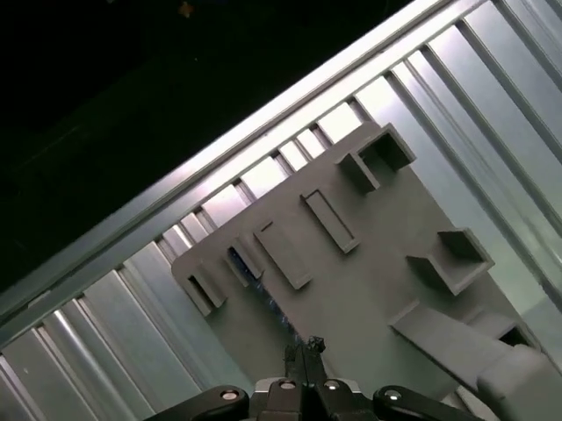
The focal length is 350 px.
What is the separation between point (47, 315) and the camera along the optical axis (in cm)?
28.1

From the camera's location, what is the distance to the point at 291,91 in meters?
0.291

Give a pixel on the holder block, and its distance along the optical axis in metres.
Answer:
[368,288], 0.280 metres

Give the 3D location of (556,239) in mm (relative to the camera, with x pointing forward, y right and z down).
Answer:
(293, 235, 21)

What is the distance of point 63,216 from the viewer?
1.064 m

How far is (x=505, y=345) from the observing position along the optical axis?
16.3cm

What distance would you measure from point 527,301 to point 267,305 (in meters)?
0.219

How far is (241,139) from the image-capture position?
0.289m

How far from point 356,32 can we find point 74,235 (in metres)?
1.108

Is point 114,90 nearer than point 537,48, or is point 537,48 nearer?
point 537,48

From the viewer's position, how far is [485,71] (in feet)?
0.979

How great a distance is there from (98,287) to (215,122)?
885 millimetres

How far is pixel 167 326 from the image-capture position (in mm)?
281

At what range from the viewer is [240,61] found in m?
1.105

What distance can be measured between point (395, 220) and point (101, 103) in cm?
109.1

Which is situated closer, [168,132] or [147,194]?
[147,194]

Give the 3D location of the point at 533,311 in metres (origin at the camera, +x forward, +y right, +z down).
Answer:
(0.289, 0.213, 0.081)

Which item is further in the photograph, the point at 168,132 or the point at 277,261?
the point at 168,132
